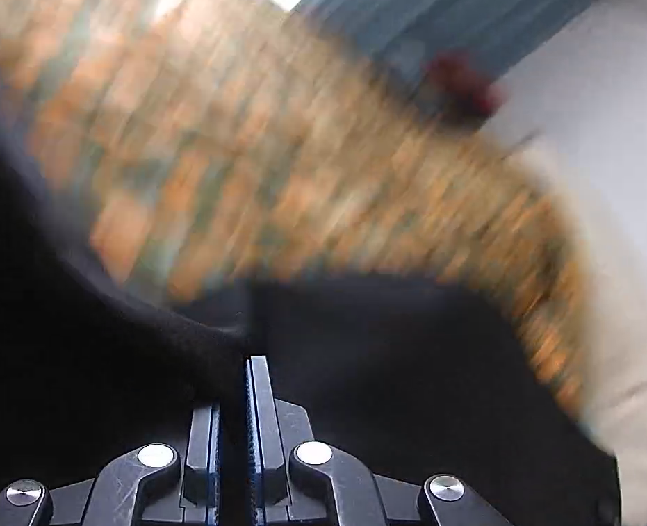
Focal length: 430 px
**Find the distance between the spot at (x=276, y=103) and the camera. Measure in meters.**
It's about 0.753 m away.

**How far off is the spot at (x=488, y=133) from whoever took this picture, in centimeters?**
Maybe 235.6 cm.

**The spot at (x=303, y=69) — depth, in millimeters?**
That's 1035 mm.

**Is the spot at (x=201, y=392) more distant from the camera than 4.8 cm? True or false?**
True

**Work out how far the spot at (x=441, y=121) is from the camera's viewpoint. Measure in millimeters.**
Estimated at 2410 mm.

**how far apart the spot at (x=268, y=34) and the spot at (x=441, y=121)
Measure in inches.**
Just about 65.4 in.

